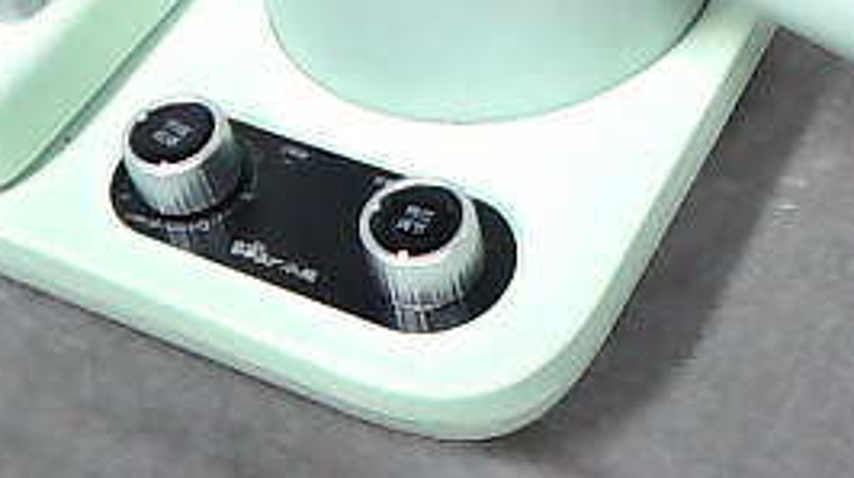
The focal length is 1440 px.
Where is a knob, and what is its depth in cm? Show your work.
Location: (184, 162)
Endpoints: (161, 103), (204, 210)
Apparent size = √((204 − 161)² + (210 − 103)²) = 115 px
True size ≈ 3.7 cm
Distance from the camera = focal length × true size ÷ apparent size = 1440 × 3.7 ÷ 115 = 46.3 cm
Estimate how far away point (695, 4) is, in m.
0.450
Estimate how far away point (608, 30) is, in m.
0.425
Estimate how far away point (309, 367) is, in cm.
40.2
